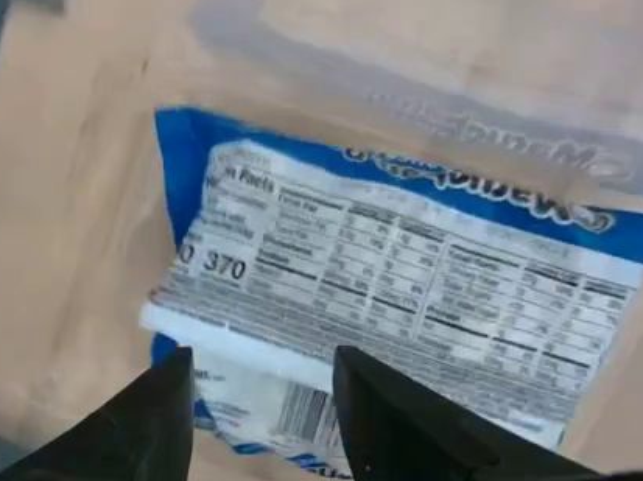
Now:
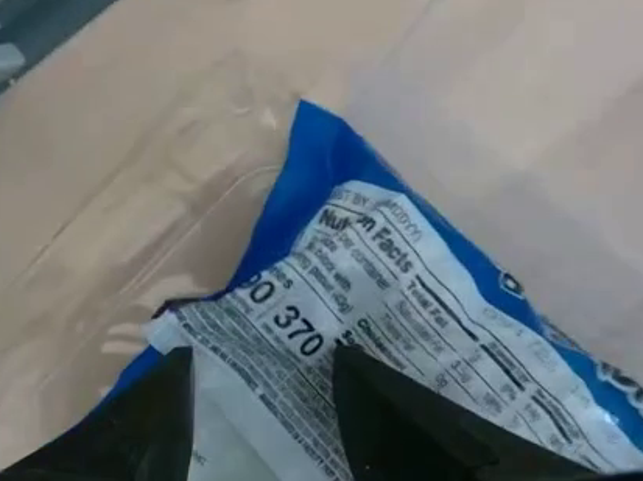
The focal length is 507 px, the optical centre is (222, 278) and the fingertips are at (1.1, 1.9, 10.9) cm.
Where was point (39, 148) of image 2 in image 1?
[2, 196]
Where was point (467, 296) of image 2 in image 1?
[323, 182]
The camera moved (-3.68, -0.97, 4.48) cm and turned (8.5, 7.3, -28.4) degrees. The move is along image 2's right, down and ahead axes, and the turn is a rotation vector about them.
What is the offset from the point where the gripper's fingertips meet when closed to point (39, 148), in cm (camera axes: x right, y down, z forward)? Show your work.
Same point in image 1: (2, 196)
Lens distortion: small
With the camera's turn undone = (2, 196) rotated by (-8.5, -7.3, 28.4) degrees = (-18, 153)
Shift in x = -18 - 39 = -57 px
Pixels from centre = -18 - 222 = -240 px
Depth = (focal length · move right - pixels from centre · move ahead) / shift = (507 · (-3.68) - (-240) · 4.48) / (-57) = (-1865.76 - (-1075.2)) / (-57) = -790.56 / (-57) = 13.9 cm
Right of the camera = (x - centre x) · depth / focal length = (39 - 222) · 13.9 / 507 = -5.0 cm
Down from the camera = (y - centre y) · depth / focal length = (148 - 278) · 13.9 / 507 = -3.6 cm
Offset = (right, down, depth) - fingertips = (-5.0, -3.6, 13.9) - (1.1, 1.9, 10.9) = (-6.1, -5.5, 3.0) cm
Would the fingertips close on that exact spot? no
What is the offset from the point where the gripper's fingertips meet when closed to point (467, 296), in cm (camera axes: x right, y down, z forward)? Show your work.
Same point in image 1: (323, 182)
Lens distortion: small
With the camera's turn undone = (323, 182) rotated by (-8.5, -7.3, 28.4) degrees = (273, 299)
Shift in x = 273 - 467 = -194 px
Pixels from centre = 273 - 222 = 51 px
Depth = (focal length · move right - pixels from centre · move ahead) / shift = (507 · (-3.68) - 51 · 4.48) / (-194) = (-1865.76 - 228.48) / (-194) = -2094.24 / (-194) = 10.8 cm
Right of the camera = (x - centre x) · depth / focal length = (467 - 222) · 10.8 / 507 = 5.2 cm
Down from the camera = (y - centre y) · depth / focal length = (296 - 278) · 10.8 / 507 = 0.4 cm
Offset = (right, down, depth) - fingertips = (5.2, 0.4, 10.8) - (1.1, 1.9, 10.9) = (4.1, -1.5, -0.1) cm
Would the fingertips close on that exact spot? maybe
